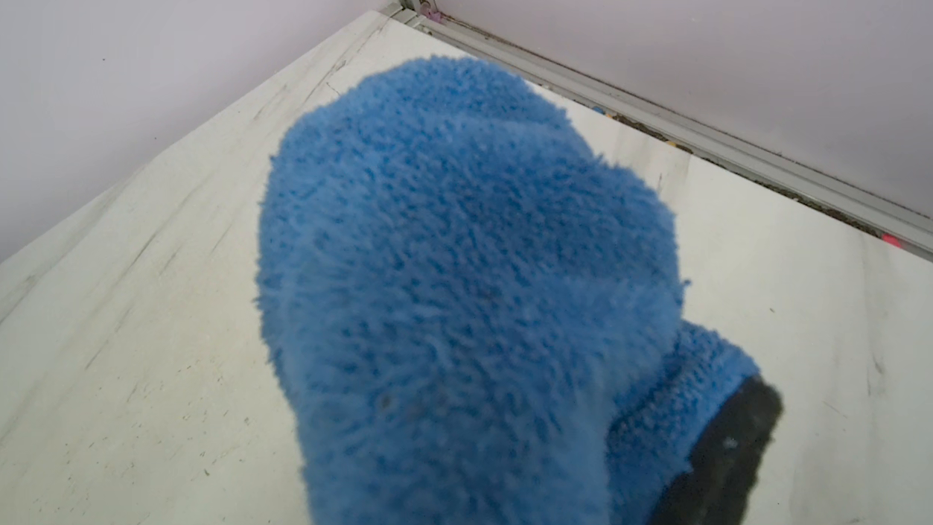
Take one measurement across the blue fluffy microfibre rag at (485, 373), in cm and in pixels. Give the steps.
Physical size ≈ 8.3 cm
Opposite edges: (275, 373), (759, 373)
Size in pixels = 759 − 275 = 484 px
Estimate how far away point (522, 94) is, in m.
0.093
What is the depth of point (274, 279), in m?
0.079
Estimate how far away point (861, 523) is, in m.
0.192
